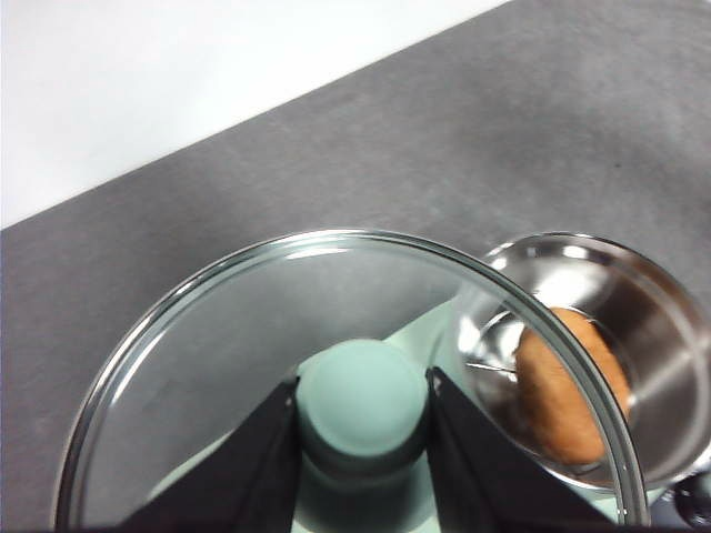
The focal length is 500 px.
- Please report the distance between the lens and the lid at column 333, row 368.
- about 109 mm
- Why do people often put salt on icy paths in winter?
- Salt lowers the freezing point of water, which helps the ice melt.
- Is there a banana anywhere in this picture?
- No, there is no banana in view.
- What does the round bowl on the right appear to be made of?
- It appears to be made of shiny metal, probably stainless steel.
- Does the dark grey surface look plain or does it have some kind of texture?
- It has a mottled, faintly speckled texture in shades of grey.
